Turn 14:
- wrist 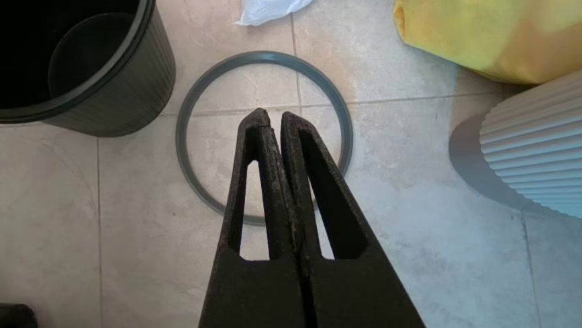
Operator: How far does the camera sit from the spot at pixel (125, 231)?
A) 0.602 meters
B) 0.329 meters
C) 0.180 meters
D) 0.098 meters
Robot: A
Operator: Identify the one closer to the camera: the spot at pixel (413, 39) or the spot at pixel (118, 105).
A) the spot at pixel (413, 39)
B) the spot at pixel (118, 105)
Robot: B
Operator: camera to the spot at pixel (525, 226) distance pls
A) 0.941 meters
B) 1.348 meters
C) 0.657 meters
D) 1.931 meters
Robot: C
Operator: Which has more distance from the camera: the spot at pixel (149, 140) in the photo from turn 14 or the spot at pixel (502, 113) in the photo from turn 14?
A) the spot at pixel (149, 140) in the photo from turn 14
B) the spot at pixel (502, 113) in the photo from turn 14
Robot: A
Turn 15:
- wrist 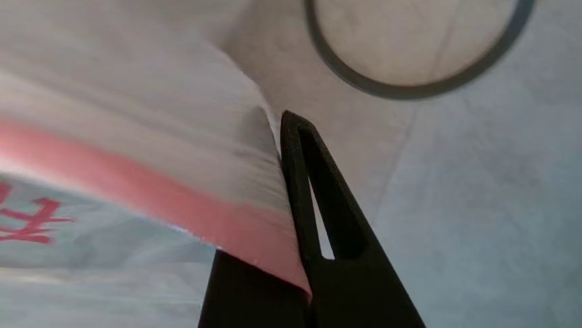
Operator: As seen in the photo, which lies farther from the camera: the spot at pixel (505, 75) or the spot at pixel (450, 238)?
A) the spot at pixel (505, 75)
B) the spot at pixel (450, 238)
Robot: B
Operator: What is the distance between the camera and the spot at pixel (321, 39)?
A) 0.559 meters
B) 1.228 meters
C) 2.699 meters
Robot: A
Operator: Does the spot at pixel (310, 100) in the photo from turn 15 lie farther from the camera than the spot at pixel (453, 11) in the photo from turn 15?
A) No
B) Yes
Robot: B
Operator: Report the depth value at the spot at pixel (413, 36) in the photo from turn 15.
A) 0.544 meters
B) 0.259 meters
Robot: A
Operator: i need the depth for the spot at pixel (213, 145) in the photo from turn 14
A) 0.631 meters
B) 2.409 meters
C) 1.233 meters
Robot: A
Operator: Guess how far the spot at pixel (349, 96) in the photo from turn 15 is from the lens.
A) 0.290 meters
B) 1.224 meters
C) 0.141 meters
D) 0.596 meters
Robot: D
